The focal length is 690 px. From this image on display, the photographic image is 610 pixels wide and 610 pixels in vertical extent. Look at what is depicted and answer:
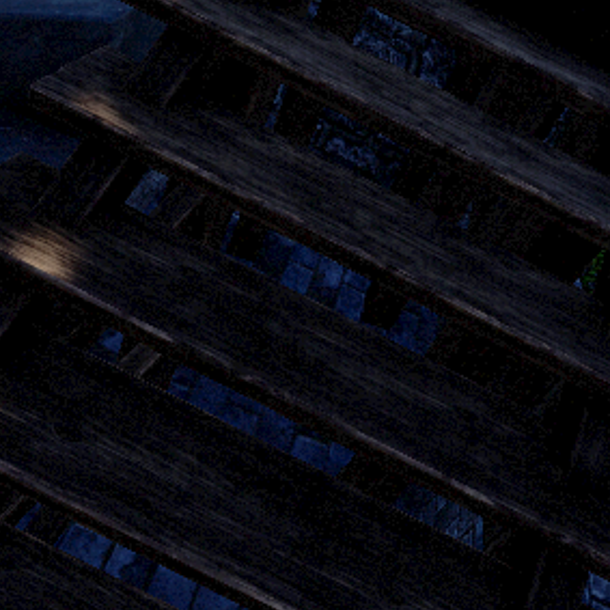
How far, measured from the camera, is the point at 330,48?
191cm

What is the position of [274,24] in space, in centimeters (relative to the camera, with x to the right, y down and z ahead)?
(-8, -79, 189)

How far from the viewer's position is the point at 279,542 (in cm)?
148

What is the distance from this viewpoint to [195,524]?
1440mm

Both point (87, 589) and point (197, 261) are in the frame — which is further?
point (197, 261)

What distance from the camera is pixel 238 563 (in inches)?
55.7

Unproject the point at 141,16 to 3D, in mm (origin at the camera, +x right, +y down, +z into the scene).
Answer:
(-1155, -2074, 4885)

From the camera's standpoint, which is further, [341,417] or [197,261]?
[197,261]

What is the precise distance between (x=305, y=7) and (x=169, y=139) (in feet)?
3.98

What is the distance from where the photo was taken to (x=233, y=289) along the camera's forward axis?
66.6 inches

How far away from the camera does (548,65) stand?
193 cm

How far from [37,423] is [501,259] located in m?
1.20

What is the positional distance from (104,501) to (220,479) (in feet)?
0.80

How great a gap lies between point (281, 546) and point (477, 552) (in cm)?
48

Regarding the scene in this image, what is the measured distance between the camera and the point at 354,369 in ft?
5.40

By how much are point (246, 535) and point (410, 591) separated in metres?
0.37

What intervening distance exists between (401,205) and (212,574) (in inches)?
40.4

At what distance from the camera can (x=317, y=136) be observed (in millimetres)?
8331

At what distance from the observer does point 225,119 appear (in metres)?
1.85

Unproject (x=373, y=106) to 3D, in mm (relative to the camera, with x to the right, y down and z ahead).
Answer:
(184, -517, 1752)
